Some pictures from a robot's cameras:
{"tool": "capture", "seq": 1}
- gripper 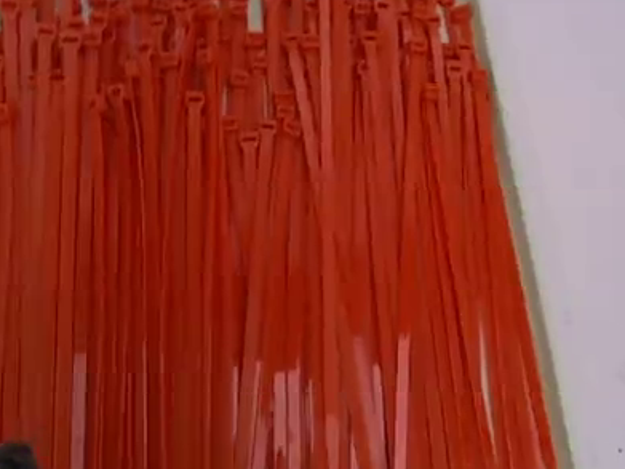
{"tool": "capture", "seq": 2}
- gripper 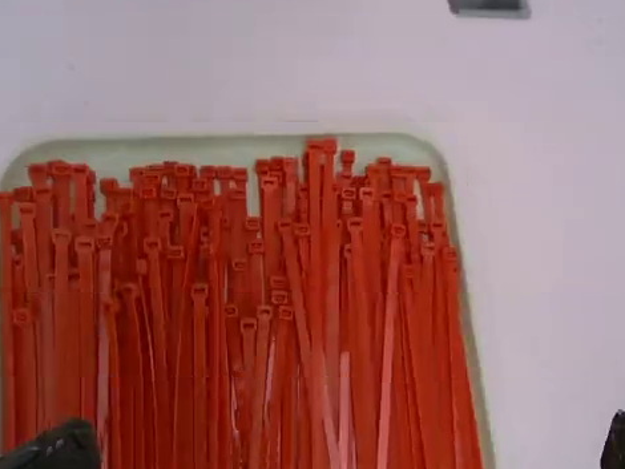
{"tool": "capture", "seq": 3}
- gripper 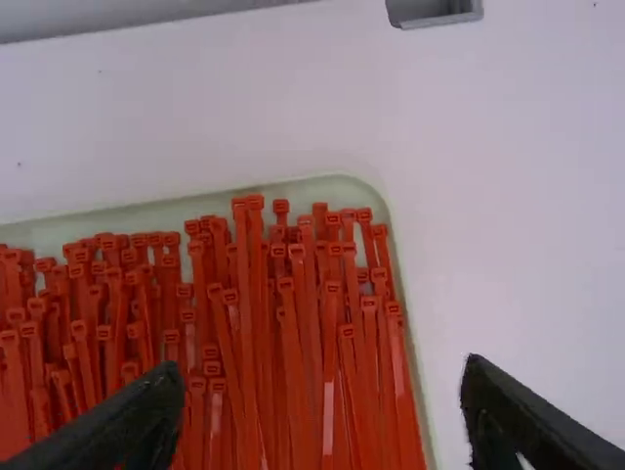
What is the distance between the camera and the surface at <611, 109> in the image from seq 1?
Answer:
about 13.8 inches
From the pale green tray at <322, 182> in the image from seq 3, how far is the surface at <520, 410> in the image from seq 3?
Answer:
about 7.2 inches
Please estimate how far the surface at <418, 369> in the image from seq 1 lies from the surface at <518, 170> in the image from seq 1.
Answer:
about 4.9 inches
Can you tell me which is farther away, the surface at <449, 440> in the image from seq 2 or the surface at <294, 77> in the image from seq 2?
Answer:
the surface at <294, 77> in the image from seq 2
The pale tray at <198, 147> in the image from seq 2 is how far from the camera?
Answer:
about 12.6 inches
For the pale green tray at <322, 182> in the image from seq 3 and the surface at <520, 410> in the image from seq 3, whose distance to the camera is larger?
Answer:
the pale green tray at <322, 182> in the image from seq 3
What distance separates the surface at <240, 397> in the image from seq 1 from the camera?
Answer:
about 10.6 inches
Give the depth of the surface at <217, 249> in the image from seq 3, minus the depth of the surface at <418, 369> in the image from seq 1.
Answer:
-2.5 inches
